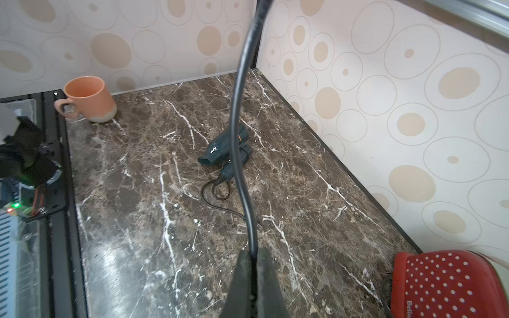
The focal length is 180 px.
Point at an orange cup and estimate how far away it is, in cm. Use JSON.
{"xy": [85, 89], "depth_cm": 50.5}
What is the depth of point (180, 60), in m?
0.712
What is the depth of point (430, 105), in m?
0.411
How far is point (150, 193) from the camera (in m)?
0.450
